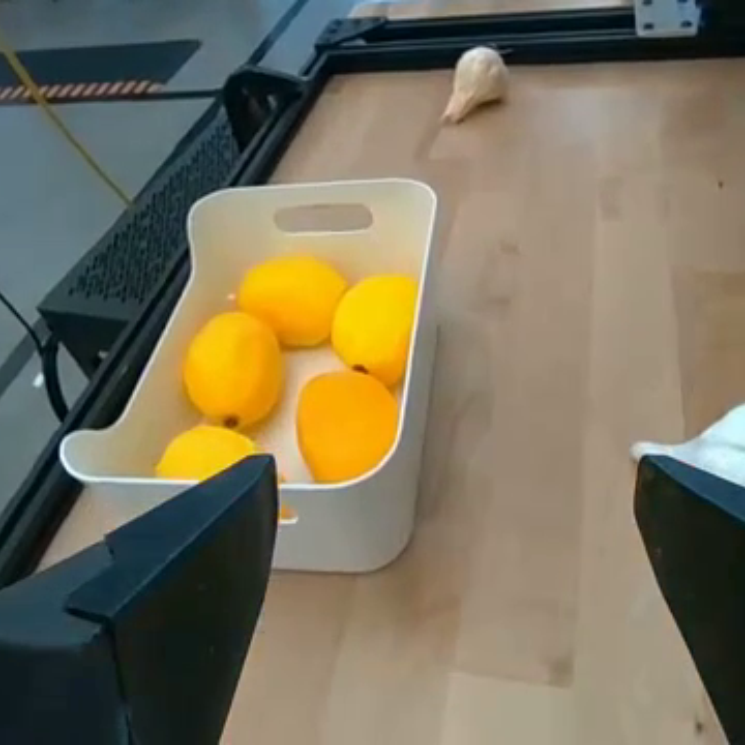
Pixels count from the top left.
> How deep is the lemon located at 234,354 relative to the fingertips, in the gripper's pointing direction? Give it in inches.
Something like 8.9in.
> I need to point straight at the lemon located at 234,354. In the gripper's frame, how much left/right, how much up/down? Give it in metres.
You'd move 0.096m to the left and 0.049m down.
